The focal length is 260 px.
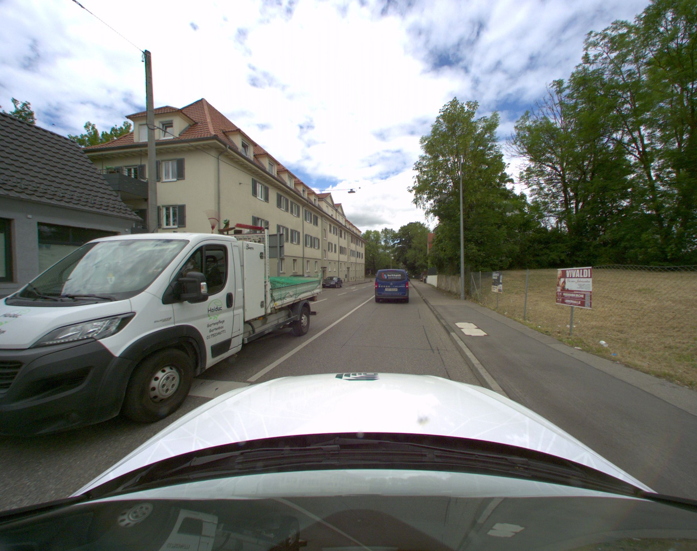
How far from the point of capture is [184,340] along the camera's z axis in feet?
10.5

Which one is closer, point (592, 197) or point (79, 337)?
point (79, 337)

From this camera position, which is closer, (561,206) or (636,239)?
(636,239)

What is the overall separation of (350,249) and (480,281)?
42270 mm

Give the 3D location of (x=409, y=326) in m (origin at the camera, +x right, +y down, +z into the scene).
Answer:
(1.62, 1.51, 7.56)

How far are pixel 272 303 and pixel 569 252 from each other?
2537 cm

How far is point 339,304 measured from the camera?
13.3 m

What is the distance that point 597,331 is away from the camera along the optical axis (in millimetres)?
5924

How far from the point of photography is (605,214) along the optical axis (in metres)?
18.9

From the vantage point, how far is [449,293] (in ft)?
67.6

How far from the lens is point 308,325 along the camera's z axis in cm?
699

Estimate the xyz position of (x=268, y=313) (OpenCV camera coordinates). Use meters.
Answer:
(-1.84, 0.84, 5.65)

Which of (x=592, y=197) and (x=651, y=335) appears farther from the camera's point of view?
(x=592, y=197)

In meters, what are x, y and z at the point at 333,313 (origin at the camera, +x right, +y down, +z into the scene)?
(-0.77, 1.54, 10.27)

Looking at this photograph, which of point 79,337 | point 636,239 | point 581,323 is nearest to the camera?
point 79,337

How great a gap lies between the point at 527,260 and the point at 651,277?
843 centimetres

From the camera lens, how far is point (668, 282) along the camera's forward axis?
33.5 ft

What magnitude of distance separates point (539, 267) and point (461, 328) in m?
18.3

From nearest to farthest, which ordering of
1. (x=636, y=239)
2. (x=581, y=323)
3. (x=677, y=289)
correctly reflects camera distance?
1. (x=581, y=323)
2. (x=677, y=289)
3. (x=636, y=239)

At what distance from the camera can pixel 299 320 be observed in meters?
6.50

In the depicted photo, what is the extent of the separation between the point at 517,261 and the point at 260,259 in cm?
2263

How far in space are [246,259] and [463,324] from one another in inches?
235

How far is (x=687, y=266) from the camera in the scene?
14355 millimetres
